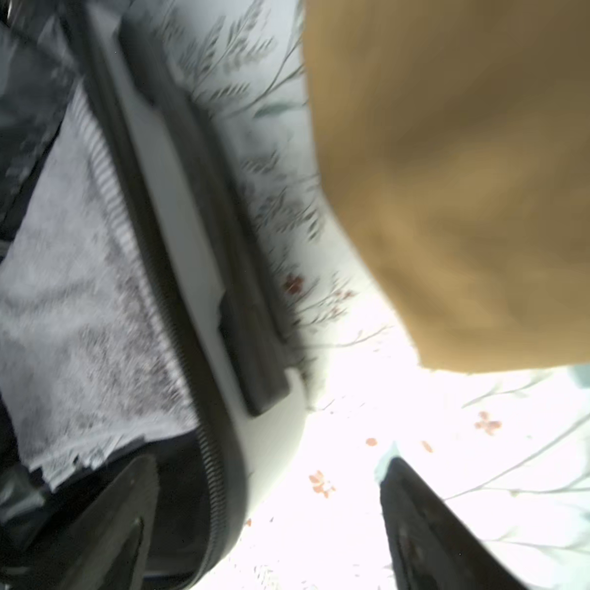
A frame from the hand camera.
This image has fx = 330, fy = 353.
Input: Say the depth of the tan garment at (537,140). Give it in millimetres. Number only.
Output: 125
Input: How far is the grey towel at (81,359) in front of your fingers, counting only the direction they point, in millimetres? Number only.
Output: 152
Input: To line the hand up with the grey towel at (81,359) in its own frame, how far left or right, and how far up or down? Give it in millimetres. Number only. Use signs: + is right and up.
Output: (-147, -79)
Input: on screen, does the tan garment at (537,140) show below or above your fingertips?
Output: above
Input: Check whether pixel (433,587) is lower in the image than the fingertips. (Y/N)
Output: Y
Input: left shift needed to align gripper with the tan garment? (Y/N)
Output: N
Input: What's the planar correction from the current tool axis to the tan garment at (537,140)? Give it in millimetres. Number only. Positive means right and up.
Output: (103, 78)
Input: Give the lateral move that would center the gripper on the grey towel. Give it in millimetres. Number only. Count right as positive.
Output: -147
